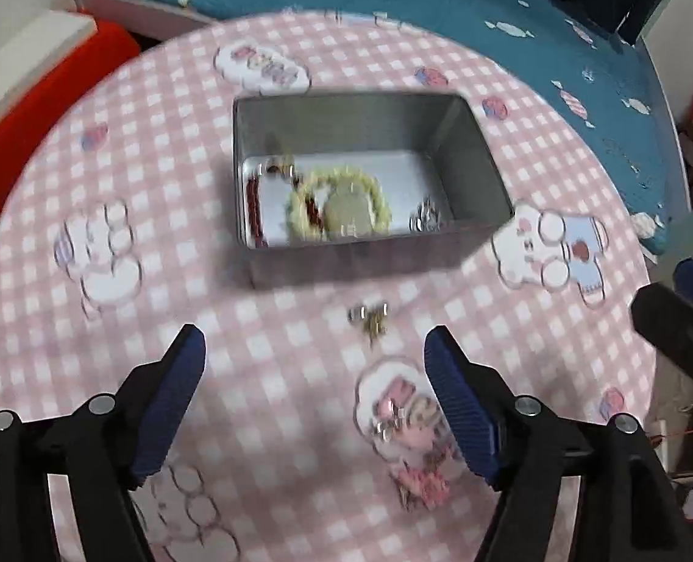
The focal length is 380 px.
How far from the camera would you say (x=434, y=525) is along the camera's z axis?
0.189m

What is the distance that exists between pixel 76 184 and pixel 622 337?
0.448 m

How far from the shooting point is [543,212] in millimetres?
273

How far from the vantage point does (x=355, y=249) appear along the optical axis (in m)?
0.181

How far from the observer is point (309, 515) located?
18.2 centimetres

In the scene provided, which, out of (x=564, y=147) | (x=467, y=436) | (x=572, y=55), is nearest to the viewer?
(x=467, y=436)

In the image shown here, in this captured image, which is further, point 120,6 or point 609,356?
point 120,6

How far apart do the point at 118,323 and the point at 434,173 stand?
23.6 cm

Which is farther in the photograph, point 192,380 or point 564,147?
point 564,147

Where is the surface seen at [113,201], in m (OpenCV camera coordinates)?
(-0.160, -0.051, 0.218)

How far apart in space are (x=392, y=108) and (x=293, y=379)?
0.173m

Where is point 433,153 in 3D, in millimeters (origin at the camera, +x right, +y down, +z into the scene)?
(66, -92, 260)

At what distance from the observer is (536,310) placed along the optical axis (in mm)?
244

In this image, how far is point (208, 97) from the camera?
25.7 cm

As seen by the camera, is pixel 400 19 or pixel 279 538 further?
pixel 400 19

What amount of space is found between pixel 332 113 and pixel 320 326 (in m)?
0.128

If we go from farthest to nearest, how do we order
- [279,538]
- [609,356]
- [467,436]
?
[609,356], [279,538], [467,436]

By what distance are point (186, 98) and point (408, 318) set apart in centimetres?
23.7

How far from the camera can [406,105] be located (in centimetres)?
21.3

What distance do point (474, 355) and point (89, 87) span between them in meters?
1.132

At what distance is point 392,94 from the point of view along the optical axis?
0.202m

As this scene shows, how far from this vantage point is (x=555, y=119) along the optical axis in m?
0.314

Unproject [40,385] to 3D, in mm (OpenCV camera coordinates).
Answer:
(-190, 75, 172)
